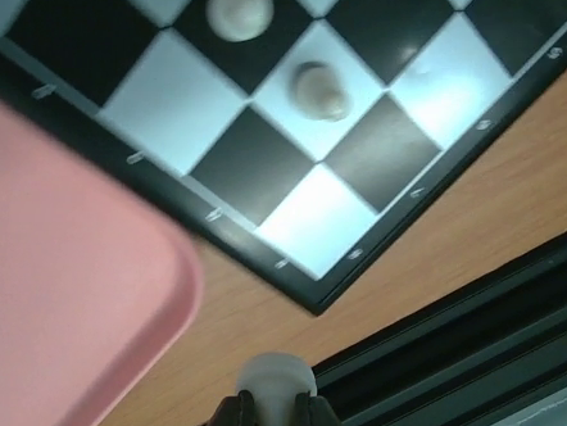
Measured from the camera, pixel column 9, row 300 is 18.0 cm away.
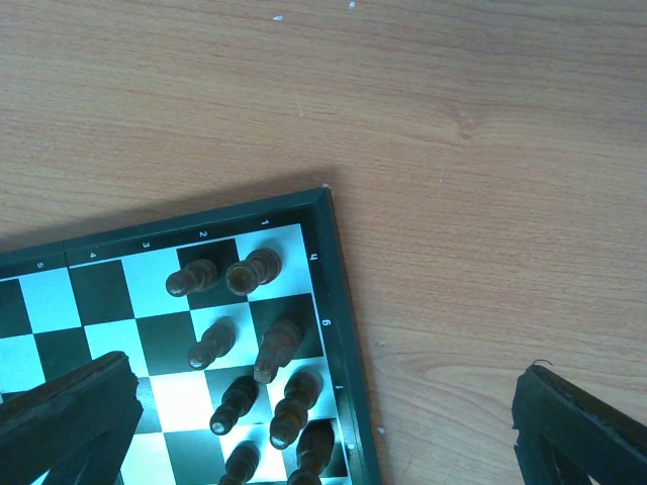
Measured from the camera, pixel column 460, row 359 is 19.3 cm away.
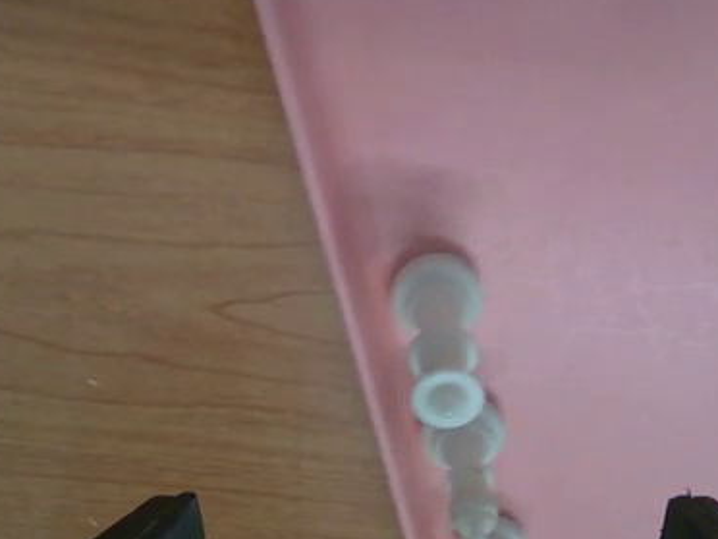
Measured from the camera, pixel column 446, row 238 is 15.6 cm away.
